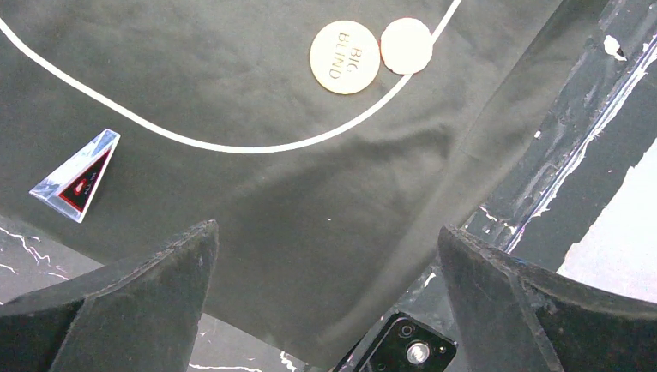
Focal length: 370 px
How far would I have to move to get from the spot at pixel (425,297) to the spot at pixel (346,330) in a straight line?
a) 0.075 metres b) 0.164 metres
a) 0.075 metres
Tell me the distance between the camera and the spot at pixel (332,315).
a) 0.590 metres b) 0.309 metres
b) 0.309 metres
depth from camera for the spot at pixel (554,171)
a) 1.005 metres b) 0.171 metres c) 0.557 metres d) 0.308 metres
d) 0.308 metres
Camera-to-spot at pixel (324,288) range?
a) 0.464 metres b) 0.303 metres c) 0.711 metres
b) 0.303 metres
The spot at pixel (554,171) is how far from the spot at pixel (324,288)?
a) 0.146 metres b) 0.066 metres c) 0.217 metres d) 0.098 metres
c) 0.217 metres
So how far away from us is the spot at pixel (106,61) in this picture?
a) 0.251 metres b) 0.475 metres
a) 0.251 metres
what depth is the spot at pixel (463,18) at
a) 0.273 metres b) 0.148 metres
a) 0.273 metres
